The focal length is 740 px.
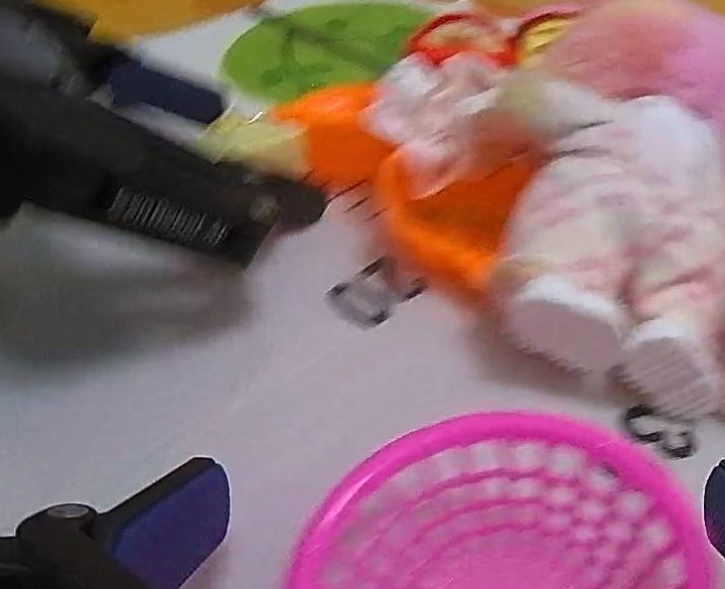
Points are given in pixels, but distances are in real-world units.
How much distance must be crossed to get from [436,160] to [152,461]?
0.124 meters

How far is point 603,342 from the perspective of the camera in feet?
0.623

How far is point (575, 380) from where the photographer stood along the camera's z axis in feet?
0.705

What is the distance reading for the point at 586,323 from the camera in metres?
0.188

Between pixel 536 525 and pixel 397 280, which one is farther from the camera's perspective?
pixel 397 280

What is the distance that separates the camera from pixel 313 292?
0.248 metres

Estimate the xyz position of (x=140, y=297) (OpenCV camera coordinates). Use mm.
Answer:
(-76, 1, 248)

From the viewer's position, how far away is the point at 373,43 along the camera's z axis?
1.349 feet

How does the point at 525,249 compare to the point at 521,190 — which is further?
the point at 521,190

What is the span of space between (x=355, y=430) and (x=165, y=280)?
0.308ft

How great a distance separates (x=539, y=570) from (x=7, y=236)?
0.240 m

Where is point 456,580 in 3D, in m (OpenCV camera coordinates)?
(0.016, 0.052, 0.129)

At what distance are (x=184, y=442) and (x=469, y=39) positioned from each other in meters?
0.218

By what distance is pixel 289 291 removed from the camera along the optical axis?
0.818 feet

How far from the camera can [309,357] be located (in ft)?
0.737

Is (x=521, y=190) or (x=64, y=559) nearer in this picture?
(x=64, y=559)

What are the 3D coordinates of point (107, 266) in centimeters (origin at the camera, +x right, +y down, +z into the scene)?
(-9.3, -1.0, 26.1)

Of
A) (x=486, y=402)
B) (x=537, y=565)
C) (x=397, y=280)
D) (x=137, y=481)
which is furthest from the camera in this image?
(x=397, y=280)

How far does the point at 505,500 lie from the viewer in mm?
132

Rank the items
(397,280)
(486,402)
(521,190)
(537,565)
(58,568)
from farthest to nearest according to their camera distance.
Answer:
(397,280) → (521,190) → (486,402) → (537,565) → (58,568)

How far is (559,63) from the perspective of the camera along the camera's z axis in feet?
0.790

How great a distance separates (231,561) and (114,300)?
110 millimetres

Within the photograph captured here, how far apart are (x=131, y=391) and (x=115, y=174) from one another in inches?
2.75
